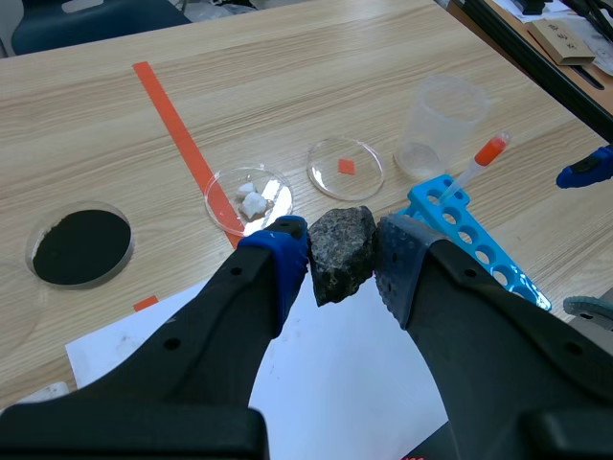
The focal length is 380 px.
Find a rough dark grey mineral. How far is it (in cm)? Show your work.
Location: (343, 237)
Endpoints: (339, 208), (348, 295)
Span in pixels = √((348 - 339)² + (295 - 208)²) = 87 px
Real span ≈ 3.5 cm
Depth = focal length × real span / span in pixels = 380 × 3.5 / 87 = 15.3 cm
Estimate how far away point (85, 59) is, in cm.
47.9
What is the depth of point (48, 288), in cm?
32.1
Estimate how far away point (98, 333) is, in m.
0.31
